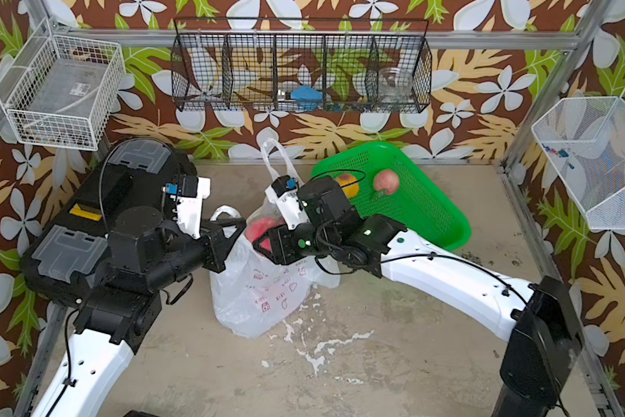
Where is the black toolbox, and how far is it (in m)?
(139, 171), 0.969 m
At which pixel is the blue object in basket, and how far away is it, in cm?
(306, 98), 96.2 cm
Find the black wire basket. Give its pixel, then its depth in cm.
(251, 64), 98.7 cm
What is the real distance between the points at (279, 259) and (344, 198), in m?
0.16
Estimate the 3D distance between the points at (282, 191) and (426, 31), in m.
0.52
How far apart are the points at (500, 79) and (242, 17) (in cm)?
65.8
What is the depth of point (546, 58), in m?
1.01
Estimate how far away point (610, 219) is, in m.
0.86
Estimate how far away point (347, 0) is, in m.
0.90
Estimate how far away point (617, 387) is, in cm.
87.4
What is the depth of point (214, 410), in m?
0.81
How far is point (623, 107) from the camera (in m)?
0.83
